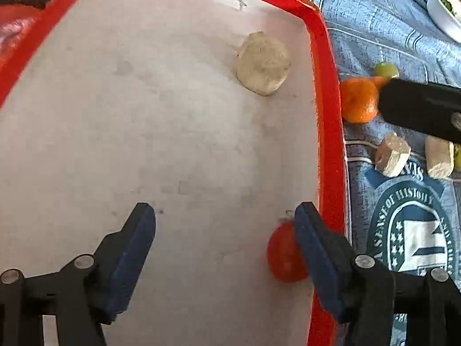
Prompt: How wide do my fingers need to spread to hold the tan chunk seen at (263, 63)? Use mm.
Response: 37 mm

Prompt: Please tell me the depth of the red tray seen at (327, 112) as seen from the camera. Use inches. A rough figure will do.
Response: 7 in

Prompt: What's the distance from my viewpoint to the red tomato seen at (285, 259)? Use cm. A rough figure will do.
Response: 12 cm

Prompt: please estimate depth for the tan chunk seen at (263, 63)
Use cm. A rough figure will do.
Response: 17 cm

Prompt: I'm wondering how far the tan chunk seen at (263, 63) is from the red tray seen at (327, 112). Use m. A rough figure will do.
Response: 0.05 m

